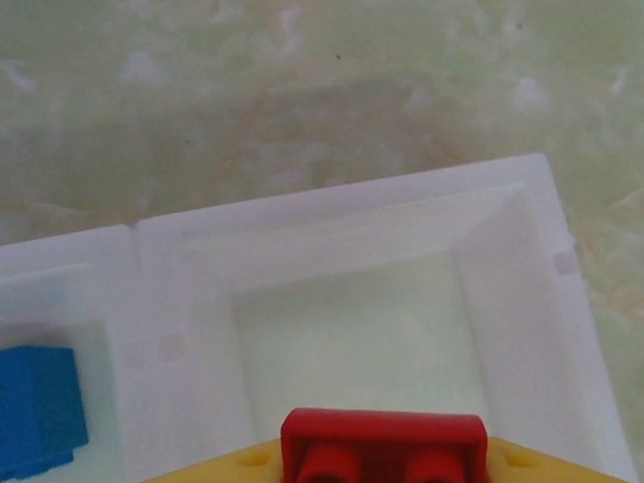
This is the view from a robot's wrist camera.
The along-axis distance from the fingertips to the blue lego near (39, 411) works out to 44 mm.
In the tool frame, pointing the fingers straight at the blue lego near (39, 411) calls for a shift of 116 mm left and 40 mm down.
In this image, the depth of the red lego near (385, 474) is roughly 73 mm.
